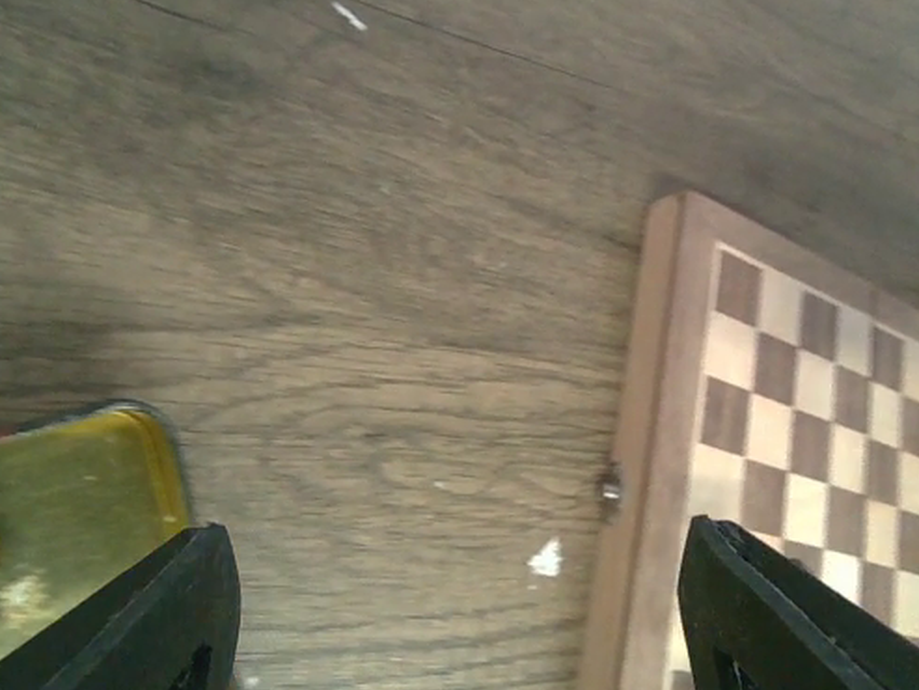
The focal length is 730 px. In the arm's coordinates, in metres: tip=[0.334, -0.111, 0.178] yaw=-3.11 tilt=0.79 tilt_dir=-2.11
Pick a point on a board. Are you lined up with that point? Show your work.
Board: at (781, 411)
Spot straight below the gripper: (216, 502)
Error right in the picture ≈ 0.255 m
Error up in the picture ≈ 0.033 m
Picture right, in the arm's axes = (cos(yaw), sin(yaw)) = (cos(-3.11), sin(-3.11)) = (-1.000, -0.032)
Picture up, in the arm's axes = (-sin(yaw), cos(yaw)) = (0.032, -1.000)
Move = error right × picture right + error up × picture up = 0.255 × (-1.000, -0.032) + 0.033 × (0.032, -1.000) = (-0.254, -0.041) m
Goal = tip + move = (0.334, -0.111) + (-0.254, -0.041) = (0.080, -0.152) m
Length of the move = √((-0.254)² + (-0.041)²) = 0.257 m
Lined up (within 0.02 m)? 0.257 ≥ 0.02, so no
